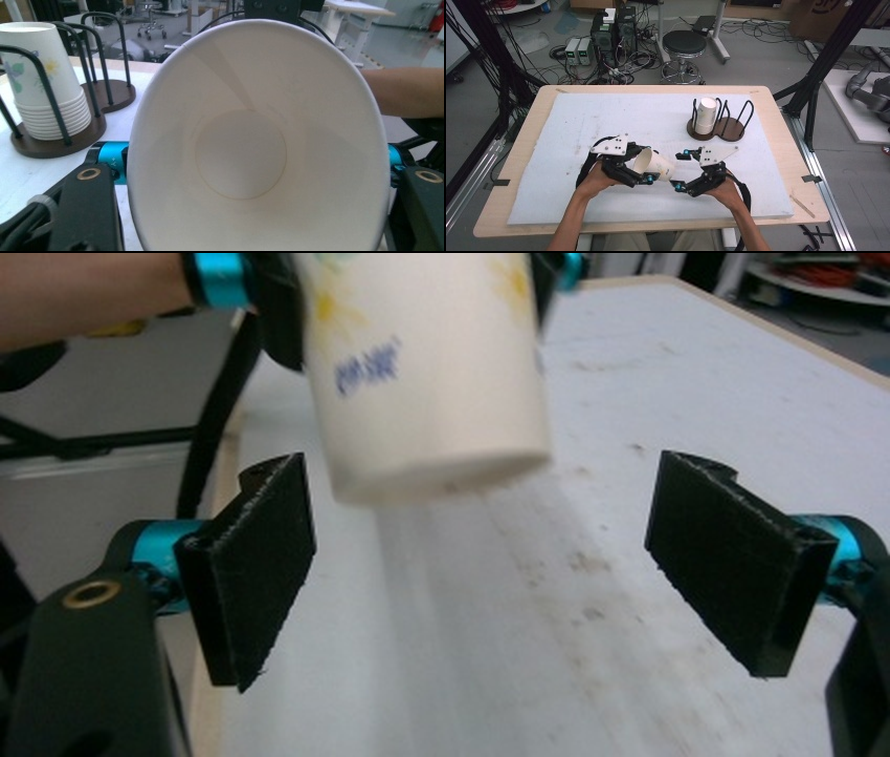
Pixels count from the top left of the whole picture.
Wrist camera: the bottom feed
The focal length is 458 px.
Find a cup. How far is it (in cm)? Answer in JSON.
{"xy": [431, 379], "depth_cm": 8.9}
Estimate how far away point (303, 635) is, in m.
0.202
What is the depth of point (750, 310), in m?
2.385
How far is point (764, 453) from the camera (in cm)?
30.4
